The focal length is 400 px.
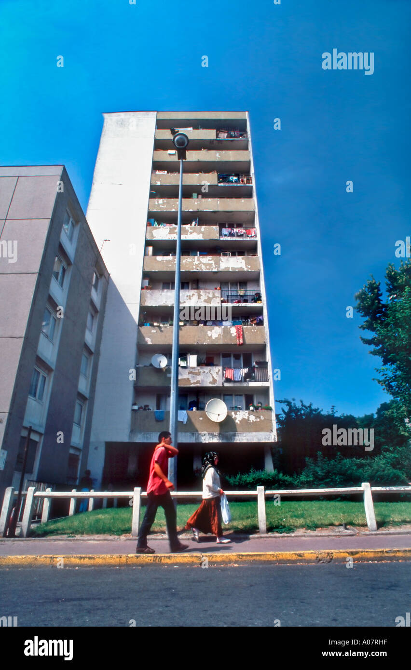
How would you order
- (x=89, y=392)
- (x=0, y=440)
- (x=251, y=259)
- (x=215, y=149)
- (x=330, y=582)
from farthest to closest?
(x=215, y=149), (x=251, y=259), (x=89, y=392), (x=0, y=440), (x=330, y=582)

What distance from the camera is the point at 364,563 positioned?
548cm

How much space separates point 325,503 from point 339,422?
21.8m

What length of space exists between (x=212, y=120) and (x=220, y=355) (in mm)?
19789

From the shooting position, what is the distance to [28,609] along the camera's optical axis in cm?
345

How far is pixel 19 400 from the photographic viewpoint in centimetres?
1325

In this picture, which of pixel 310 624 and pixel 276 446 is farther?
pixel 276 446

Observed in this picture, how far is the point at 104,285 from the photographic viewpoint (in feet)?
80.6

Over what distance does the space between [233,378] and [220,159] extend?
56.2ft

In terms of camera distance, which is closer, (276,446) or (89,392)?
(89,392)

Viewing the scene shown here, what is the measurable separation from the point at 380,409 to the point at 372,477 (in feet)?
69.3

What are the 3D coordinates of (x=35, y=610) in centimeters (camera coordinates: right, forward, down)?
(-143, 338, 232)

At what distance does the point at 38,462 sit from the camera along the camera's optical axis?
14992mm

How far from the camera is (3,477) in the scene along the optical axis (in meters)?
12.2

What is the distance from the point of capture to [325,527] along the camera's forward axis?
798cm

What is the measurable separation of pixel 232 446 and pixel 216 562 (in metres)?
17.1

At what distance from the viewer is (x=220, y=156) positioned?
2994 centimetres

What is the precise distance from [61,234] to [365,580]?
56.1 ft

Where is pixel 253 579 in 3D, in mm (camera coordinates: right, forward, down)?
(553, 4633, 2815)

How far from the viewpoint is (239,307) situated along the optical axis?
79.4 ft

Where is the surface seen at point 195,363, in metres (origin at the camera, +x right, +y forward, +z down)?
(-0.59, 22.83, 1.63)
